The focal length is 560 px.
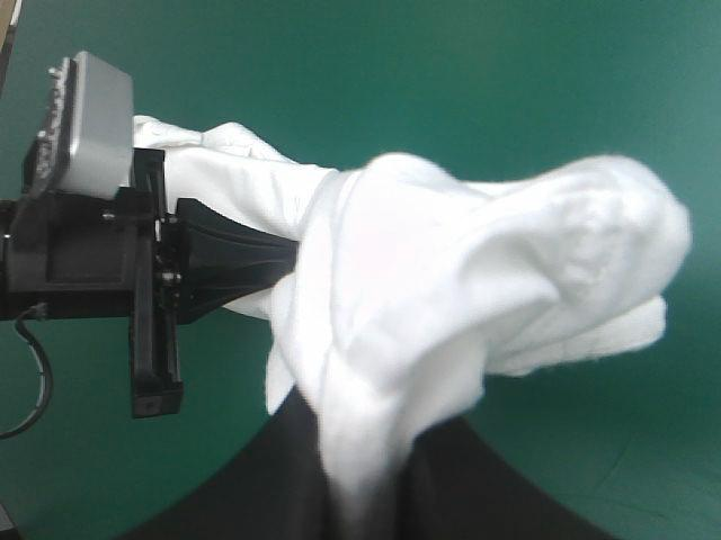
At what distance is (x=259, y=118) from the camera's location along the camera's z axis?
1.283ft

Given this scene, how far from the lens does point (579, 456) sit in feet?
0.767

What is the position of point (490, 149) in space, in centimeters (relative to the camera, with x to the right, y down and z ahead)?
(6.5, -4.7, 27.6)

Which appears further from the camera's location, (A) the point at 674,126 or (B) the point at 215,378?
(B) the point at 215,378

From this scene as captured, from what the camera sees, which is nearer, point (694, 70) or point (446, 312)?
point (446, 312)

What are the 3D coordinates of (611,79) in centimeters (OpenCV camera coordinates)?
(10.9, -7.1, 24.3)

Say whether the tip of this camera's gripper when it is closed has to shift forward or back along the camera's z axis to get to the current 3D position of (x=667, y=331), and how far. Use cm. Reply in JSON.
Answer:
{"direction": "forward", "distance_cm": 9.6}

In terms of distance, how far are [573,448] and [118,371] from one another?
0.376 meters

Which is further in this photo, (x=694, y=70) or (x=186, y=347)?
(x=186, y=347)

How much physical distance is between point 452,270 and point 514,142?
198mm

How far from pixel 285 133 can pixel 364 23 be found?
86mm

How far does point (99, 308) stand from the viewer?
0.258 metres

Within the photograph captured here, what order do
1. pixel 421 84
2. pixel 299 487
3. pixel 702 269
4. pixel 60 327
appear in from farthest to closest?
pixel 60 327 > pixel 421 84 > pixel 702 269 > pixel 299 487

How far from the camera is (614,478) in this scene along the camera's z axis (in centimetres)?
22.4

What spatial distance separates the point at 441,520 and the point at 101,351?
0.494m

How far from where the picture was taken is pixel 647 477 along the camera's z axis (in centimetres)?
21.7

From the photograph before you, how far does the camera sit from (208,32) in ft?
1.455

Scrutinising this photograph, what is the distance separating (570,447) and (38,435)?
1.715 feet

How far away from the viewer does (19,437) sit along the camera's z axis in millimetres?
579

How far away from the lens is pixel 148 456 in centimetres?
43.0

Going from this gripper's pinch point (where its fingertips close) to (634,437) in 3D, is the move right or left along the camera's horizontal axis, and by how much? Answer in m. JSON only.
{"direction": "right", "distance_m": 0.107}

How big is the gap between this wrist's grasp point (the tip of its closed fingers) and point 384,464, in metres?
0.040

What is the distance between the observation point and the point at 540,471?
0.243m

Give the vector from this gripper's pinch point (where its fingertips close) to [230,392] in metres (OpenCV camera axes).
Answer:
(-0.089, 0.069, 0.256)

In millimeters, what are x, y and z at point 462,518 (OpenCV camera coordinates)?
(12, 31, 63)

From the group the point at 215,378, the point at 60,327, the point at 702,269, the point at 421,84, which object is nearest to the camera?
the point at 702,269

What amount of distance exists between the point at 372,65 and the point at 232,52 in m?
0.142
